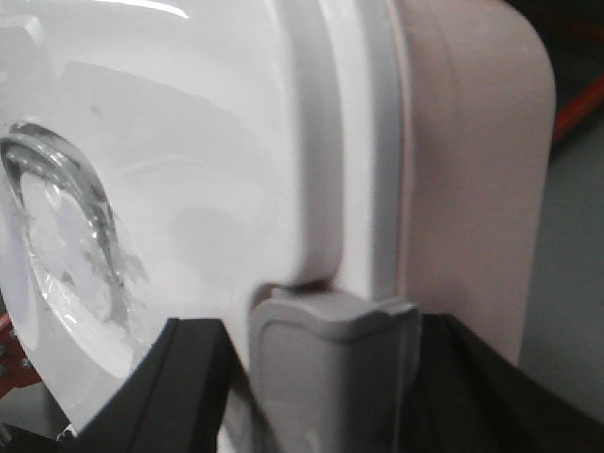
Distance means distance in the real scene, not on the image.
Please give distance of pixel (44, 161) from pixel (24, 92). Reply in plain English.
About 0.023m, straight-line.
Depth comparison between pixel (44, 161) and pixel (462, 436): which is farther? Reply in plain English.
Pixel (44, 161).
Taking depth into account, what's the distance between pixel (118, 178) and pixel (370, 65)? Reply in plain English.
approx 0.083m
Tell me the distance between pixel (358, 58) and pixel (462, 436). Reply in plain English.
I get 0.063m.
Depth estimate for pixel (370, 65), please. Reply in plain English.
It's about 0.084m away.
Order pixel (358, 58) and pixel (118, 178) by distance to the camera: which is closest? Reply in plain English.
It's pixel (358, 58).
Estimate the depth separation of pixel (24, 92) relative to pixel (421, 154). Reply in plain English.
0.075m farther.
